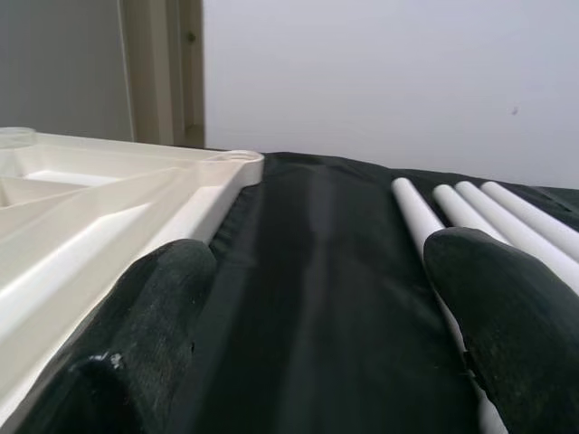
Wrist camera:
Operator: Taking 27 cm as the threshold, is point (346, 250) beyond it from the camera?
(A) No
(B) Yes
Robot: B
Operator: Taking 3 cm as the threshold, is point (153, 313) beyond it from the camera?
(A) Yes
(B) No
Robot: A
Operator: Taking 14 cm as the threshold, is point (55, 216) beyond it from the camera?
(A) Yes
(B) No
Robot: A
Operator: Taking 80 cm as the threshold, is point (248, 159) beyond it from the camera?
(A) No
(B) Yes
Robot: A
